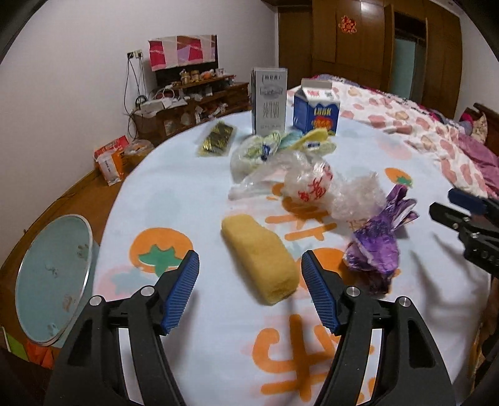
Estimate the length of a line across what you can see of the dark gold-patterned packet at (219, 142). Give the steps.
True size ~ 4.5 cm
Opposite edges: (205, 136), (230, 148)
Apparent size = sqrt((230 - 205)**2 + (148 - 136)**2) = 28 px
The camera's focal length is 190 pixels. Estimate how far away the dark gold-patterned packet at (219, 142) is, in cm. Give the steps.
Depth = focal length * true size / apparent size = 190 * 4.5 / 28 = 30.5 cm
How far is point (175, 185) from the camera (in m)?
0.234
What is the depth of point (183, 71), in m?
1.601
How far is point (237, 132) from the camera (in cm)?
35.5
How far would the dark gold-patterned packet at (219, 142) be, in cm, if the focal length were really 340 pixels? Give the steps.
Depth = focal length * true size / apparent size = 340 * 4.5 / 28 = 54.6 cm
